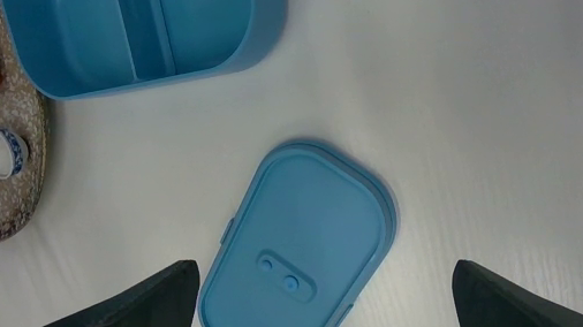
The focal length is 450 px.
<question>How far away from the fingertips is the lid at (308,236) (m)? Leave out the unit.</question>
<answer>0.150</answer>
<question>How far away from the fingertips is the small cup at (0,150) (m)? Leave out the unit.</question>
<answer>0.323</answer>
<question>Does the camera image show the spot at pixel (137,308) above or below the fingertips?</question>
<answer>below</answer>
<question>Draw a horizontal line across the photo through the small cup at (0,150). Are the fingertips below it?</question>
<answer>yes</answer>
